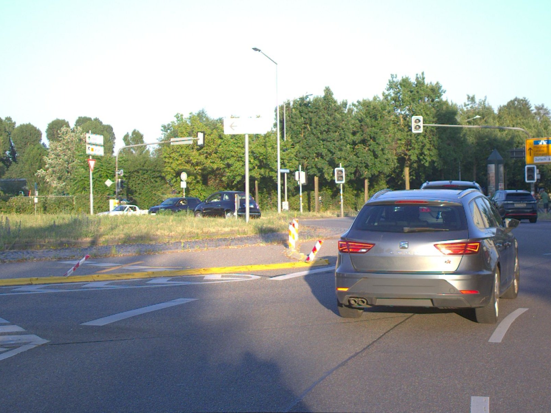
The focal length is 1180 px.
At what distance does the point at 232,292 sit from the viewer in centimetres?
1565

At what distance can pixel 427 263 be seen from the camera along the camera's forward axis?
458 inches

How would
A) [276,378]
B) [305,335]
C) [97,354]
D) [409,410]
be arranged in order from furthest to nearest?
1. [305,335]
2. [97,354]
3. [276,378]
4. [409,410]

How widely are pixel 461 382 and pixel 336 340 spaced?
238 cm

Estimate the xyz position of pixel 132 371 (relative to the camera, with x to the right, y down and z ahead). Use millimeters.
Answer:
(-1142, 1305, 9399)

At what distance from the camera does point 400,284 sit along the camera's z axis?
1164cm

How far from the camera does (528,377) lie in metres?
9.37

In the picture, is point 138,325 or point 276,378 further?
point 138,325

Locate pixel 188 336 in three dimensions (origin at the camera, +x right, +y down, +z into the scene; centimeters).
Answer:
(-85, 125, 1144)

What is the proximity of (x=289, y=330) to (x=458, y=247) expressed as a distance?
1.95 meters

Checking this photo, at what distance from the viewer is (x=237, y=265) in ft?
62.6

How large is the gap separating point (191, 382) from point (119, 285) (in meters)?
7.62

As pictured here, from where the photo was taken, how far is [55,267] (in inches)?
764

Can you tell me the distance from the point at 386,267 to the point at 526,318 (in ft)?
7.89

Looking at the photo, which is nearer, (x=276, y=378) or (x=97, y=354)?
(x=276, y=378)

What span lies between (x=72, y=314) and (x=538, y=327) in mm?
5066

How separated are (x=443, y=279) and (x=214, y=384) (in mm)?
3297

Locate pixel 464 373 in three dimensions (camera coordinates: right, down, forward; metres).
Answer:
(1.52, 1.34, 9.54)

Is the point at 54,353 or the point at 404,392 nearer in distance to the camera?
the point at 404,392

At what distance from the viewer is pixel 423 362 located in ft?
33.1

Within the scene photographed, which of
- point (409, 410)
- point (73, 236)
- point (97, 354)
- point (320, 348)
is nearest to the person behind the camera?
point (409, 410)

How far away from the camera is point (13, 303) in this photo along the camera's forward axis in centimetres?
1415

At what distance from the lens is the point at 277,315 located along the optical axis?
1332cm
